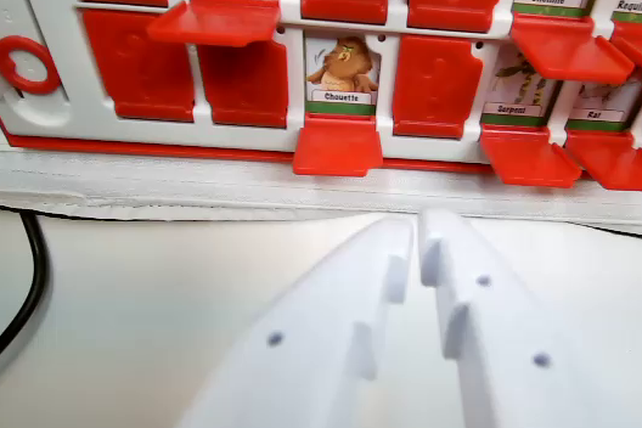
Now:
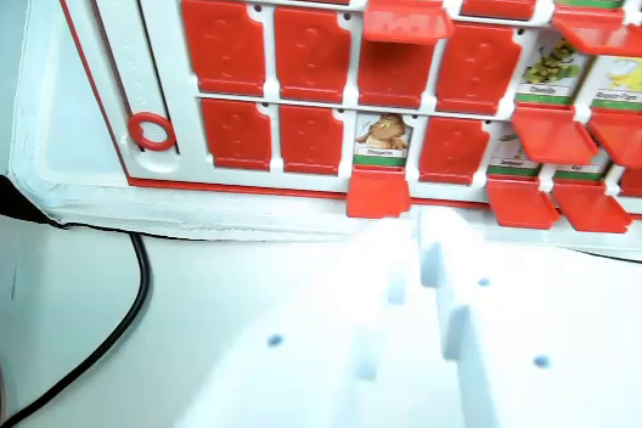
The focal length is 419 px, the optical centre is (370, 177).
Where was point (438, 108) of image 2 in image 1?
[411, 22]
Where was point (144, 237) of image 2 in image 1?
[38, 217]
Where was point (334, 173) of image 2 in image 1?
[282, 124]
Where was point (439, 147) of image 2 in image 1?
[417, 83]
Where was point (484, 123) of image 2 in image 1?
[474, 46]
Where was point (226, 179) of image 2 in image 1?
[138, 135]
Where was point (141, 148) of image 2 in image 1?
[18, 92]
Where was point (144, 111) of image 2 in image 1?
[11, 34]
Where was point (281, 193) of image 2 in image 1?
[214, 155]
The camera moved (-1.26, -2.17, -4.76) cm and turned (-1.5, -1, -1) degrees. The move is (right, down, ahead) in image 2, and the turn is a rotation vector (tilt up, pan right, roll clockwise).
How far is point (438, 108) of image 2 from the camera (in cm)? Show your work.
Same point in image 1: (411, 22)
Lens distortion: small
Without the rotation = (411, 22) rotated by (1.5, 1, 1) degrees = (422, 10)
Parallax in y = 10 - 108 = -98 px
Pixels from centre = 10 - 177 = -167 px
Depth = (focal length * move down - pixels from centre * move ahead) / parallax = (419 * (-2.17) - (-167) * (-4.76)) / (-98) = (-909.23 - 794.92) / (-98) = -1704.15 / (-98) = 17.4 cm
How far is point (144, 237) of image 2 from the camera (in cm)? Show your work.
Same point in image 1: (38, 217)
Lens distortion: small
Without the rotation = (38, 217) rotated by (1.5, 1, 1) degrees = (50, 200)
Parallax in x = 50 - 144 = -94 px
Pixels from centre = 50 - 370 = -320 px
Depth = (focal length * move right - pixels from centre * move ahead) / parallax = (419 * (-1.26) - (-320) * (-4.76)) / (-94) = (-527.94 - 1523.2) / (-94) = -2051.14 / (-94) = 21.8 cm
